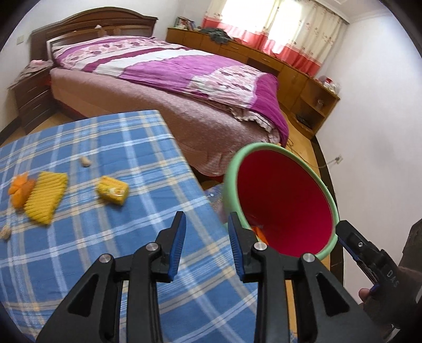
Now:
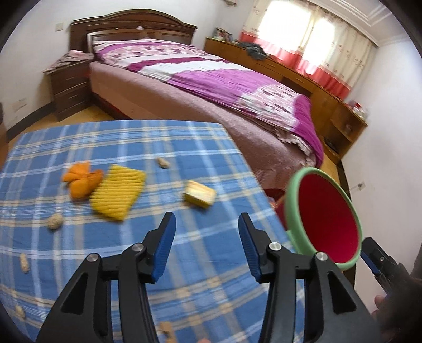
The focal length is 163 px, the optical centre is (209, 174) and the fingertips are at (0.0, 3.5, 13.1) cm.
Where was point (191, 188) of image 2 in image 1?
[103, 184]
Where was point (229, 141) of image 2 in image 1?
[162, 126]
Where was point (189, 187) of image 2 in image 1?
[101, 183]
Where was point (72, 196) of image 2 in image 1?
[15, 207]
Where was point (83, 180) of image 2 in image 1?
[19, 191]
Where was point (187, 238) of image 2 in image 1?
[101, 238]
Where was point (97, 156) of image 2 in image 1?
[34, 165]
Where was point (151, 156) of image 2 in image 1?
[76, 157]
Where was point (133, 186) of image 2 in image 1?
[56, 189]
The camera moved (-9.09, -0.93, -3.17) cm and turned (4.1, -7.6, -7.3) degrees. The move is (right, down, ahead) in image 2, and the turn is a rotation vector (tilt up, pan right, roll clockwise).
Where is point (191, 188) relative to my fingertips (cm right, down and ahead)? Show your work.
Same point in image 1: (103, 184)
Lens distortion: too large to triangulate
Depth by eye ≈ 22.7 cm
Right of the camera = (x − centre x) × depth / focal length = (191 − 209) × 22.7 / 163 = -2.5 cm
Down from the camera = (y − centre y) × depth / focal length = (188 − 174) × 22.7 / 163 = 1.9 cm
Offset = (right, down, depth) − fingertips = (-2.5, 1.9, 22.7) − (0.0, 3.5, 13.1) = (-2.5, -1.6, 9.6) cm
Between the fingers? no
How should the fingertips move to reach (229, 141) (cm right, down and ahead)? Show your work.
Same point in image 1: (162, 126)
Lens distortion: too large to triangulate
Depth by eye ≈ 37.0 cm
Right of the camera ≈ 4.8 cm
Down from the camera ≈ -7.8 cm
Offset = (right, down, depth) − fingertips = (4.8, -7.8, 37.0) − (0.0, 3.5, 13.1) = (4.8, -11.3, 23.9) cm
Between the fingers? no
